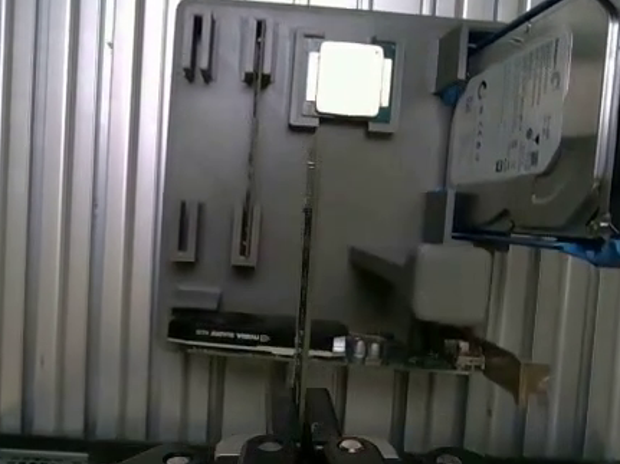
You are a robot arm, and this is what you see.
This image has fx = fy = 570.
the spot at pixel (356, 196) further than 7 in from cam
yep
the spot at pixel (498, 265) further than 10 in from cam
yep
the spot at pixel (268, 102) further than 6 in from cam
yep
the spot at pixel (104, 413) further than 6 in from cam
yep
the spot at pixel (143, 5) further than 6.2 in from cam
yep
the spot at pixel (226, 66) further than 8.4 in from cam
yep
